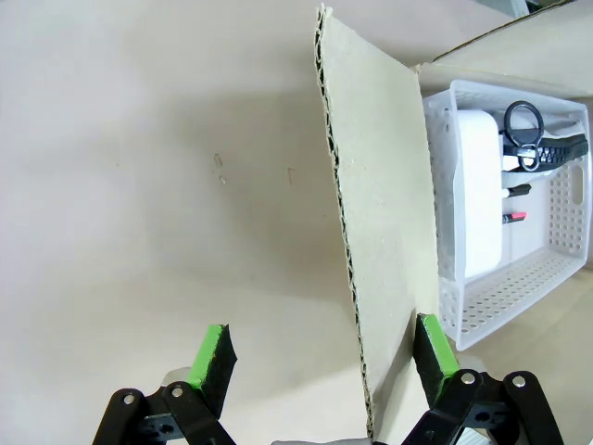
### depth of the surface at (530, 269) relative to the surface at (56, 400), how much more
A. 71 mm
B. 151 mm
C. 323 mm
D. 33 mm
B.

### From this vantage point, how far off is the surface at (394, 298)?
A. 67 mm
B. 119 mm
B.

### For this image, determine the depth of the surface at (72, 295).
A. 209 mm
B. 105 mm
A.

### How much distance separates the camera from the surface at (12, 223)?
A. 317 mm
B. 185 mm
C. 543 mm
B.

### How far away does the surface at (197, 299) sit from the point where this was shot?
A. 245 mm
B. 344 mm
A.

